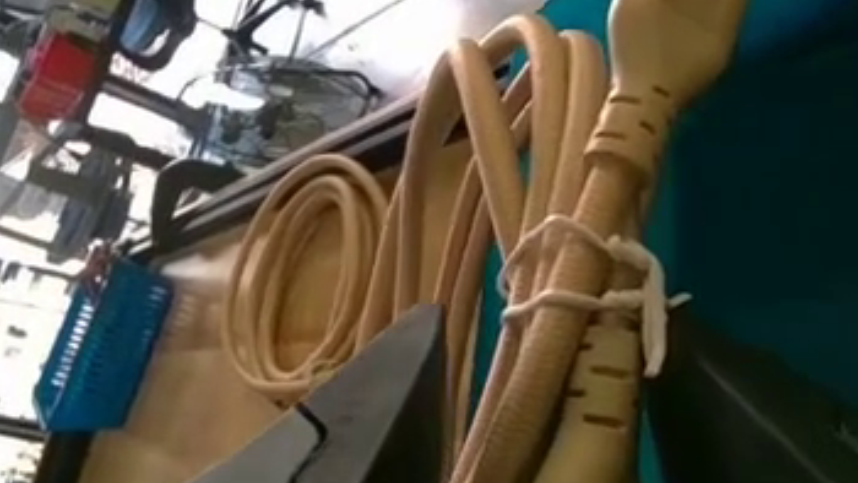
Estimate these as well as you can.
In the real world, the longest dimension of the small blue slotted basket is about 14 cm.
